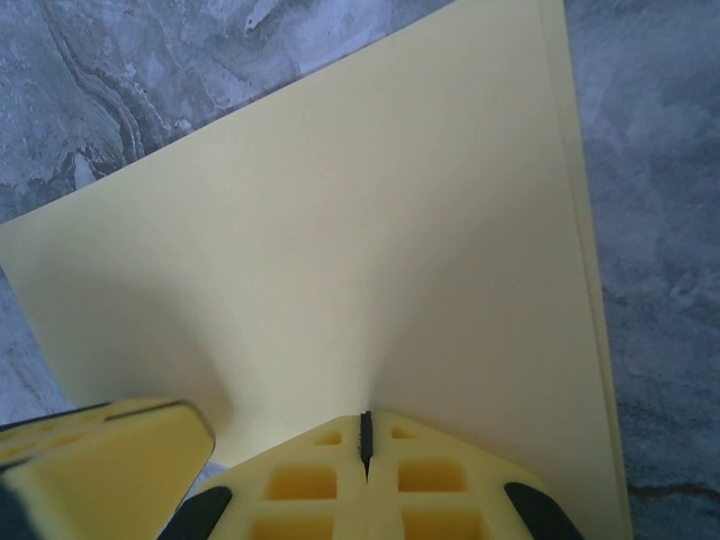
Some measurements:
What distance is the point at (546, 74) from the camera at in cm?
6.1 cm.

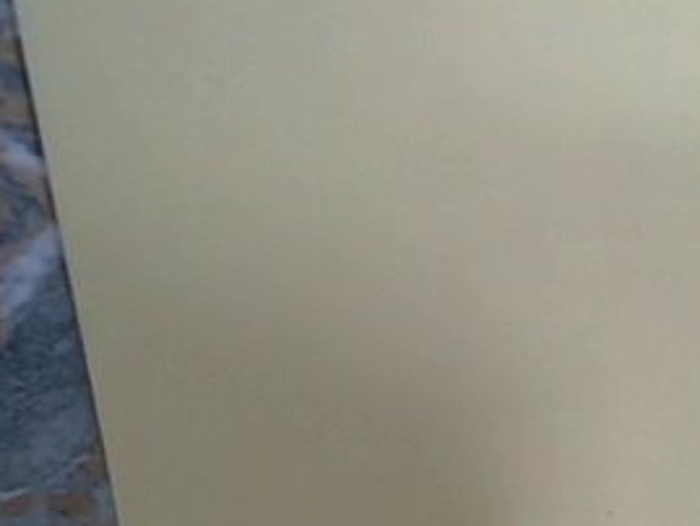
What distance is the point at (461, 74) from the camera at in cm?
7.5 cm.

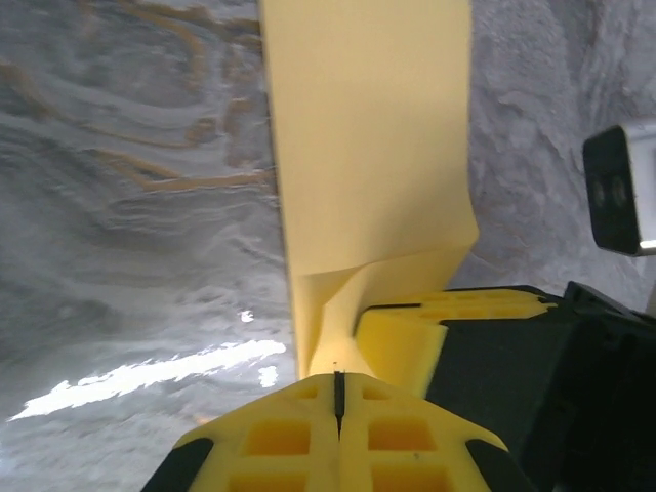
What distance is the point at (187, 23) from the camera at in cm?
10.1 cm.

